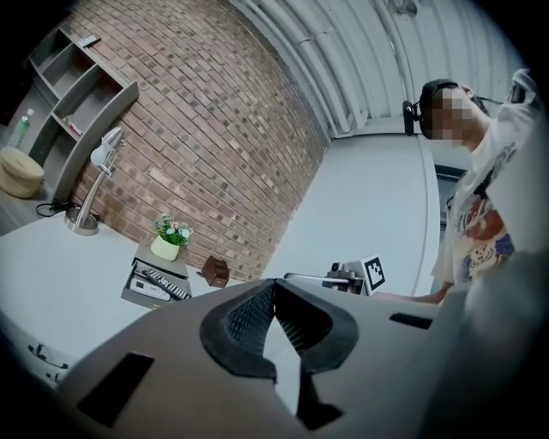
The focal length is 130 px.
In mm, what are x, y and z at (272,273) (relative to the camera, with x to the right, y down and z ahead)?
(-27, 486, 1066)

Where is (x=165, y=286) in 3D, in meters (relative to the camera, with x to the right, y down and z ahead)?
(-0.365, 0.228, 0.319)

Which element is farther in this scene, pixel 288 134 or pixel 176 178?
pixel 288 134

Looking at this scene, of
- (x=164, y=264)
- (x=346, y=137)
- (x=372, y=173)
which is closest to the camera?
(x=164, y=264)

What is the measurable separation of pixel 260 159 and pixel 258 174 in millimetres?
107

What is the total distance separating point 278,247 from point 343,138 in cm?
170.5

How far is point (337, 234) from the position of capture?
95.4 centimetres

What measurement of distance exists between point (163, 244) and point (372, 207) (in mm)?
1350

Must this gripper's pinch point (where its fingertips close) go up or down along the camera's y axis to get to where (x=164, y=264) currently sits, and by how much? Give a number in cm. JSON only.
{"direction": "down", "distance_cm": 14.1}

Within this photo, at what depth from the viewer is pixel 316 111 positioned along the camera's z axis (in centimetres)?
123.2

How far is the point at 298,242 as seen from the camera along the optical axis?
110.6cm

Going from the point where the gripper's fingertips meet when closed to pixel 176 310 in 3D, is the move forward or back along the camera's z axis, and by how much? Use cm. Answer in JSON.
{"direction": "back", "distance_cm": 5.9}

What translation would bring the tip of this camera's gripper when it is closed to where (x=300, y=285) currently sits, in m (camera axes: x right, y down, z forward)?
(0.012, -0.001, -0.018)

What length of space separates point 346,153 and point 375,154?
34.5 centimetres

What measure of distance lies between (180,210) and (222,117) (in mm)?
591

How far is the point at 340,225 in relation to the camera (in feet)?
3.203

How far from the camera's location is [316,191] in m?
1.289

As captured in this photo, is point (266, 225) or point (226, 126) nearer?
point (226, 126)

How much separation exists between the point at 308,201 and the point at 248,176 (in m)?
0.685

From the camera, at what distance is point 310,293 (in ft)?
0.256

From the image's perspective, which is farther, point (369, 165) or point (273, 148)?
point (369, 165)

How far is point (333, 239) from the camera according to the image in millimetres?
952

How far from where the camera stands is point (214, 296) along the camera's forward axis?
74 millimetres

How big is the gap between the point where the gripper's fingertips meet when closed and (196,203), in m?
0.708

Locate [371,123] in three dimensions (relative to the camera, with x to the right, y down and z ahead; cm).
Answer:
(116.2, -114.0, 113.2)

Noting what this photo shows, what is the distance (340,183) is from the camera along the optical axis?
3.849 ft

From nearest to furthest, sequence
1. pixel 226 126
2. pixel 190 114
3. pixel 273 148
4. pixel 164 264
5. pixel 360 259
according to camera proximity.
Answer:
pixel 360 259
pixel 164 264
pixel 190 114
pixel 226 126
pixel 273 148
